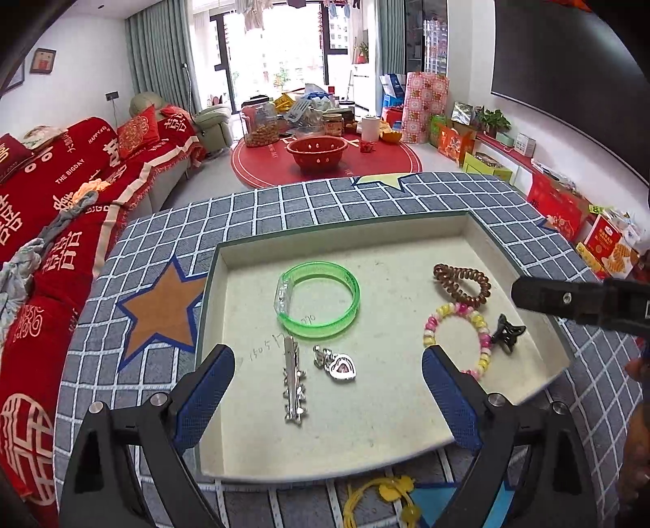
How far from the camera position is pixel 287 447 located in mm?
138

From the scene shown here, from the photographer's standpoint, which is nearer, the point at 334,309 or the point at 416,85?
the point at 334,309

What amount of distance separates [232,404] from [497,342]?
22.3cm

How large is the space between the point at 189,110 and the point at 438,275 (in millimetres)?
3295

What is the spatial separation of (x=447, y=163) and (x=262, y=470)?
7.397 ft

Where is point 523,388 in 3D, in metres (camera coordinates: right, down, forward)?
(0.162, 0.092, 0.147)

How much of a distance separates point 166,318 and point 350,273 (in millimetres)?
190

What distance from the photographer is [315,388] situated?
16.7 cm

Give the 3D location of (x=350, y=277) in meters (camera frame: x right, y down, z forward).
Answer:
(0.020, -0.001, 0.217)

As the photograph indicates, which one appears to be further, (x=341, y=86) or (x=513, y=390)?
(x=341, y=86)

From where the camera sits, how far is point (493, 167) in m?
1.40

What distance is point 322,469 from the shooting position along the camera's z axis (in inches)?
5.00

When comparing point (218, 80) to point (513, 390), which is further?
point (218, 80)

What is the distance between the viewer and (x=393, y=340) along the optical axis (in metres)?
0.19

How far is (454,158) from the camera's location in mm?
1802

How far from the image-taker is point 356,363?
7.02 inches

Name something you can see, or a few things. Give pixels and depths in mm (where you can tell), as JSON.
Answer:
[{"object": "red sofa", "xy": [49, 195]}, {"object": "pink-yellow bead bracelet", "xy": [457, 339]}, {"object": "silver hair clip", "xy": [293, 382], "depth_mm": 164}, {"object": "low red table", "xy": [379, 162], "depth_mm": 722}, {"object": "brown coil hair tie", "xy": [463, 284]}, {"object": "heart pendant", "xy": [340, 364], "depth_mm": 177}]

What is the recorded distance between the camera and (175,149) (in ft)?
4.36
